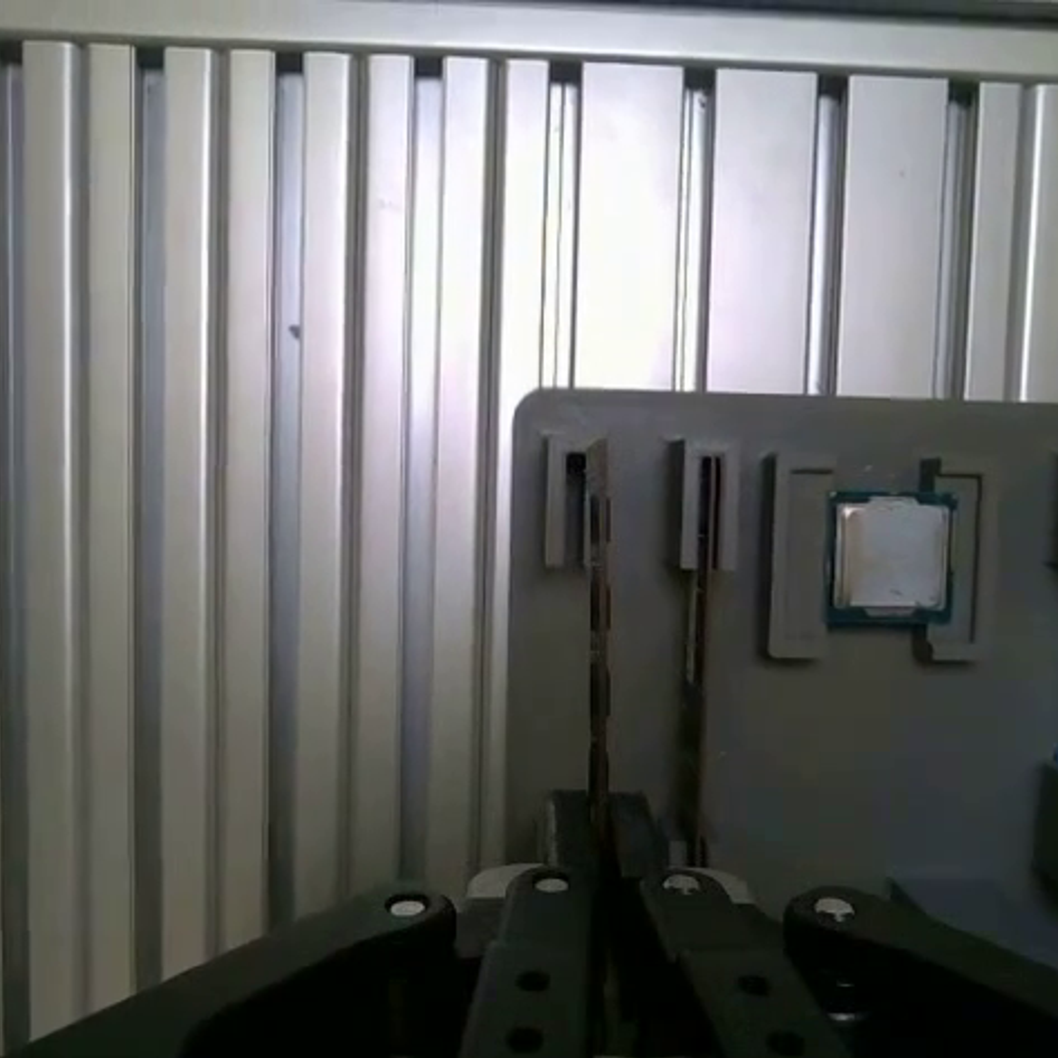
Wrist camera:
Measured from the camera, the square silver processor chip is 24.4 cm away.
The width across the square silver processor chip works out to 3.2 cm.
